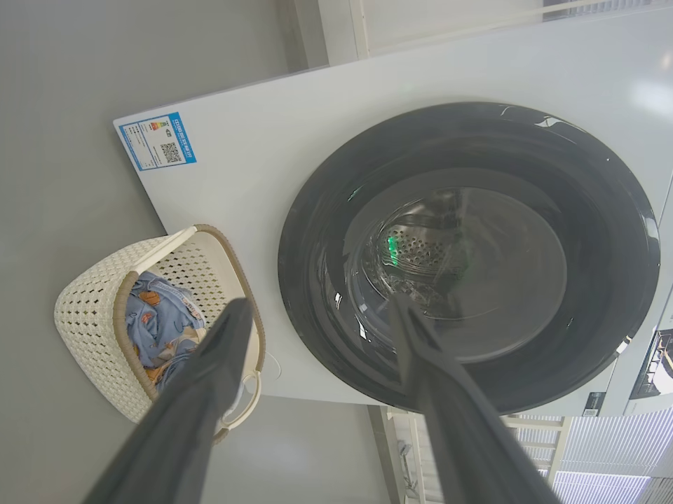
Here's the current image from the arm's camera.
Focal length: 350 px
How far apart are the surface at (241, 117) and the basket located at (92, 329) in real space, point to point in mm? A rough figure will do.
295 millimetres
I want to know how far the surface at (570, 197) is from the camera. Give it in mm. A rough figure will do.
386 millimetres
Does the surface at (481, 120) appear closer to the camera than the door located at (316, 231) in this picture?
Yes
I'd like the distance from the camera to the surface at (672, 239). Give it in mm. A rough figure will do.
393 millimetres
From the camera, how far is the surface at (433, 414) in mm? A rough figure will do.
77 millimetres
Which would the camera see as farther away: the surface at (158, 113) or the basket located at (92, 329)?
The surface at (158, 113)
